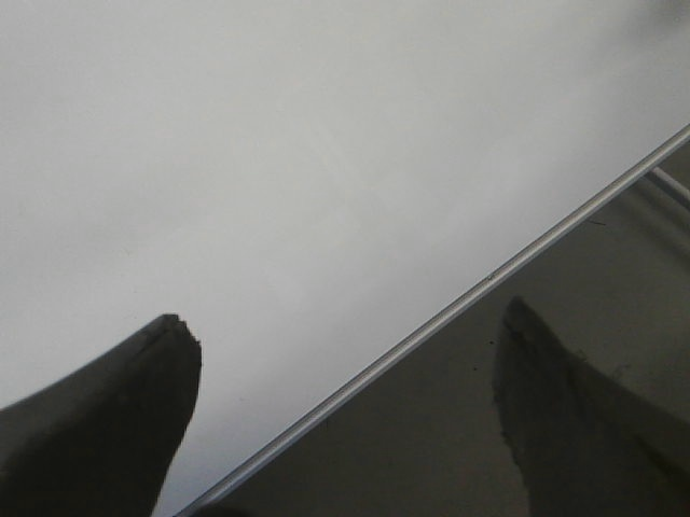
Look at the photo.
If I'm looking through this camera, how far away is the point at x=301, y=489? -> 108.2 centimeters
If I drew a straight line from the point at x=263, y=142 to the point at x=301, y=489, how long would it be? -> 92.6 centimeters
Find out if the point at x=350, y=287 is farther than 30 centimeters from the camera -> yes
